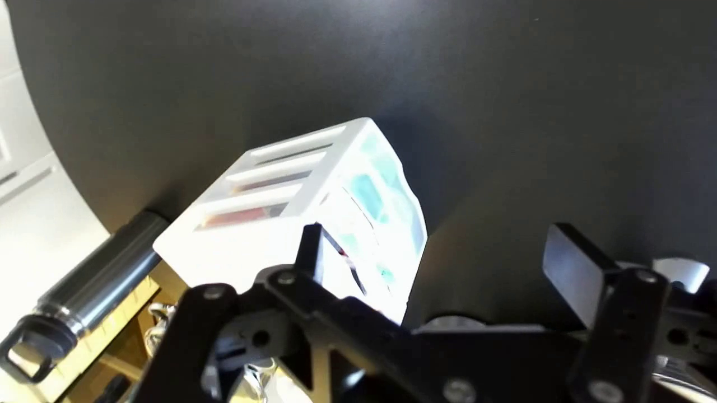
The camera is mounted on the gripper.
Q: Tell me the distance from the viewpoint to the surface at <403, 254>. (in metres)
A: approximately 0.441 m
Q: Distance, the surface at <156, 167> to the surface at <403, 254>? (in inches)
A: approximately 16.6 in
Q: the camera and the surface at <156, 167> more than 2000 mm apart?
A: no
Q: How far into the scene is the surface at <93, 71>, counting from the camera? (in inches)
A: approximately 21.9 in
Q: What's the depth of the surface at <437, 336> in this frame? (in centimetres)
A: approximately 9.8 cm
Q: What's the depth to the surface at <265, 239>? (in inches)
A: approximately 13.3 in
